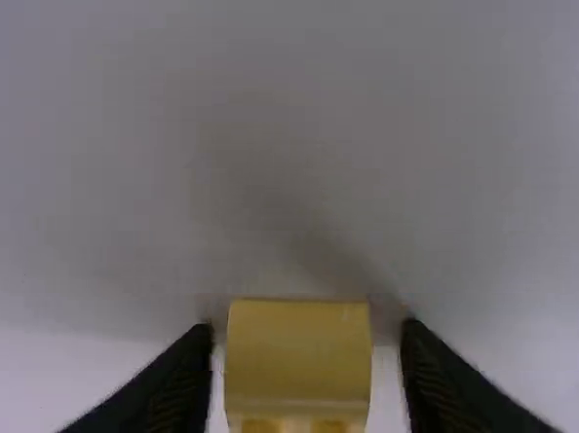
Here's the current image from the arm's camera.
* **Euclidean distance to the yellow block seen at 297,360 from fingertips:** 1.8 cm
